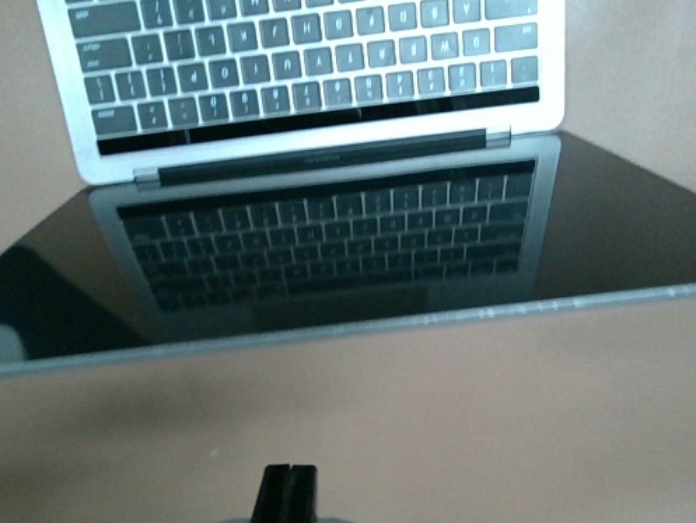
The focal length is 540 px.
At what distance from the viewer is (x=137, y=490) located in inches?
15.41

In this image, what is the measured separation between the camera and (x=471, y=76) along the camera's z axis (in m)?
0.33

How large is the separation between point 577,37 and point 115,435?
0.41m

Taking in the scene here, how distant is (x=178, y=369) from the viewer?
371 millimetres

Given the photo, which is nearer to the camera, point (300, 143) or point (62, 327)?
point (62, 327)

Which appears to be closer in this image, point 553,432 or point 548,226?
point 548,226

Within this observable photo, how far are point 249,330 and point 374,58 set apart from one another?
0.22 metres

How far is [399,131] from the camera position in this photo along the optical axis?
33.8 centimetres

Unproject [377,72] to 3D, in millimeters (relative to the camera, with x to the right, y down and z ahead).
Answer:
(17, -112, 330)

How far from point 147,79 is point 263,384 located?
0.21 metres

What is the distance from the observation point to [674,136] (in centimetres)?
35.5

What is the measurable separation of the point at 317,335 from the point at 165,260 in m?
0.09

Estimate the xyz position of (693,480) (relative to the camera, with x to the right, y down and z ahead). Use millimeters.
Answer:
(266, 169, 417)

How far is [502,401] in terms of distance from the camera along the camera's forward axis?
0.39 m

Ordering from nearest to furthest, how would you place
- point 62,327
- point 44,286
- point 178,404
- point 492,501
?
point 62,327 → point 44,286 → point 178,404 → point 492,501

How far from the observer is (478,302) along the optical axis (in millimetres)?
171

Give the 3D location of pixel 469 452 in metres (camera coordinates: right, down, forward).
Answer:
(0.090, 0.142, 0.400)

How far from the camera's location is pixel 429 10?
32.3cm

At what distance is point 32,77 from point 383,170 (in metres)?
0.22

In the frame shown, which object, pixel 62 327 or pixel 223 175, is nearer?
pixel 62 327

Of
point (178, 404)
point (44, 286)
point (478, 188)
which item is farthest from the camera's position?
point (178, 404)

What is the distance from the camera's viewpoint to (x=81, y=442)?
0.38 metres

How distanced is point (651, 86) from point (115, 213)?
1.078ft
